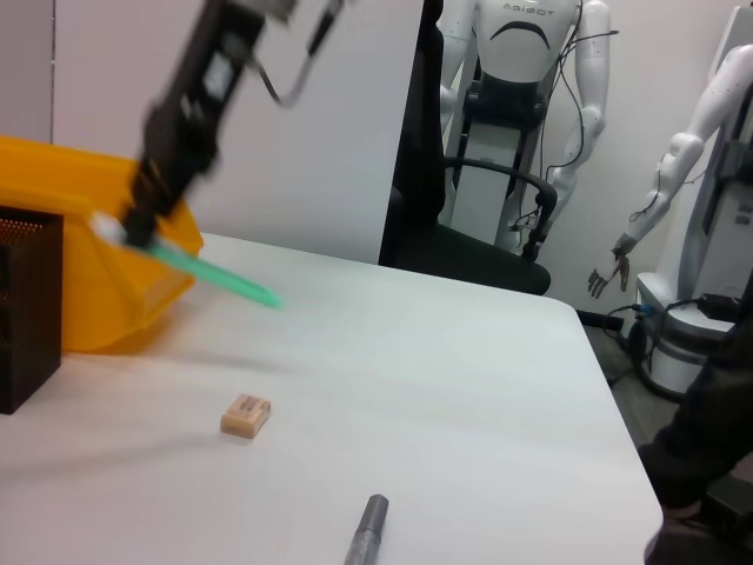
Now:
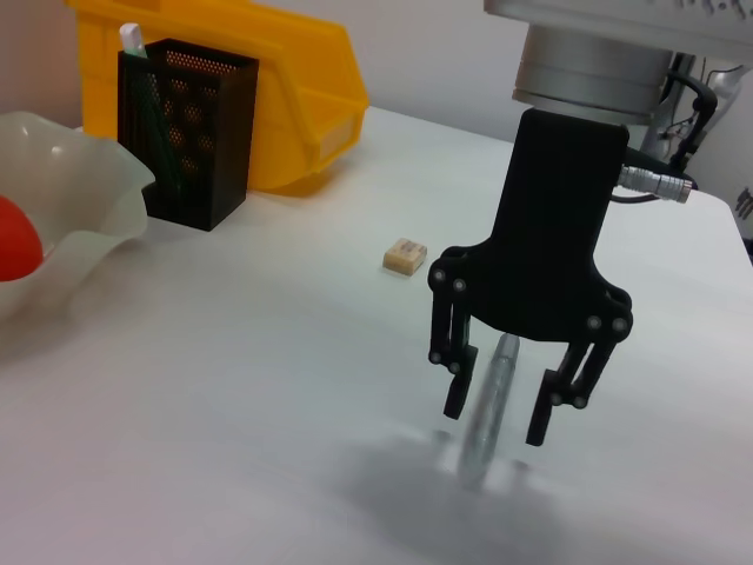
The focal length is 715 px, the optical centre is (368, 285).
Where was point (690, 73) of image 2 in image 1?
[529, 171]
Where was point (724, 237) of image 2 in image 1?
[573, 345]
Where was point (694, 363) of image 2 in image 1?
[557, 501]
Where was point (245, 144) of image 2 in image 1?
[53, 306]
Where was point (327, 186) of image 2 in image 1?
[161, 336]
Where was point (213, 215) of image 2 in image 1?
[15, 395]
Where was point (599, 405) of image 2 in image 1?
out of view
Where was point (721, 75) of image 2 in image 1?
[558, 170]
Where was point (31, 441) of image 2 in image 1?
out of view
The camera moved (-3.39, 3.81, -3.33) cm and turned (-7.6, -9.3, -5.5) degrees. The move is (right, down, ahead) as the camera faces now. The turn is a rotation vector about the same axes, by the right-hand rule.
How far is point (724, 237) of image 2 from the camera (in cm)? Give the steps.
In image 1: (573, 345)
Lens distortion: small
Corrected for the turn = (573, 345) rotated by (7.6, 9.3, 5.5) degrees = (702, 277)
Shift in y = 277 - 237 = 40 px
Pixels from centre = 277 - 285 = -8 px
Depth = (focal length * move down - pixels from centre * move ahead) / shift = (715 * 3.81 - (-8) * (-3.33)) / 40 = (2724.15 - 26.64) / 40 = 2697.51 / 40 = 67.4 cm
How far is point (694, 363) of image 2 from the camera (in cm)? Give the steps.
In image 1: (557, 501)
Lens distortion: small
Corrected for the turn = (557, 501) rotated by (7.6, 9.3, 5.5) degrees = (661, 433)
Shift in y = 433 - 363 = 70 px
Pixels from centre = 433 - 285 = 148 px
Depth = (focal length * move down - pixels from centre * move ahead) / shift = (715 * 3.81 - 148 * (-3.33)) / 70 = (2724.15 - (-492.84)) / 70 = 3216.99 / 70 = 46.0 cm
